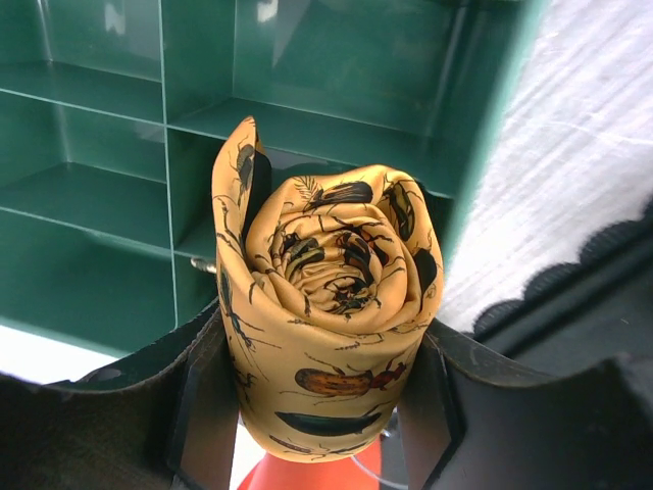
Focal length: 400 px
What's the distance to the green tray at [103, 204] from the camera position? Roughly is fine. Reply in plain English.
It's about 22 cm away.
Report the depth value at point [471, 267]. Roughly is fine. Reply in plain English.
About 23 cm.
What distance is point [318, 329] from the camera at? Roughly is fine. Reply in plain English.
Its depth is about 8 cm.
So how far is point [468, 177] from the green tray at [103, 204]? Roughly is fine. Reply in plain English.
I get 19 cm.
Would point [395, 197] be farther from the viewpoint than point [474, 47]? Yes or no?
no
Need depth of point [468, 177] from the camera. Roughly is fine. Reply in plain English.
13 cm or so.
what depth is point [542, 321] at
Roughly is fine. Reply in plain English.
Its depth is about 23 cm.
